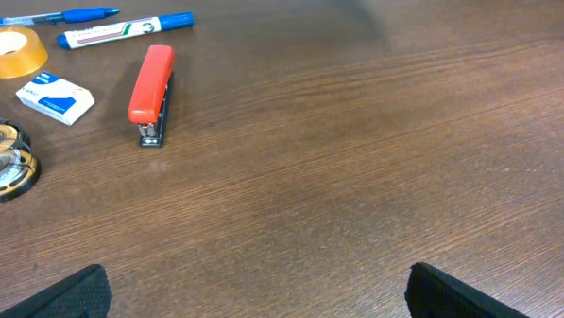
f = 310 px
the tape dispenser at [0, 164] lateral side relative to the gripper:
Left.
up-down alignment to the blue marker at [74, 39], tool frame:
Up 2.2 inches.
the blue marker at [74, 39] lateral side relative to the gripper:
Left.
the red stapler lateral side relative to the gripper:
Left.
